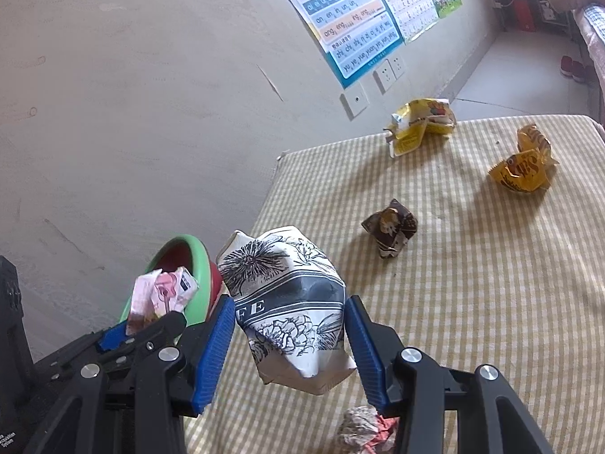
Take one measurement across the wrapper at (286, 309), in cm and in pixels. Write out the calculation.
Physical span ≈ 4.9 cm
Edges: (239, 326), (345, 290)
Apparent span = √((345 - 239)² + (326 - 290)²) = 112 px
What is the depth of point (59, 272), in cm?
47.8
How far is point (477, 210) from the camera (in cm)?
23.9
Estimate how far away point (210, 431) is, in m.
0.243
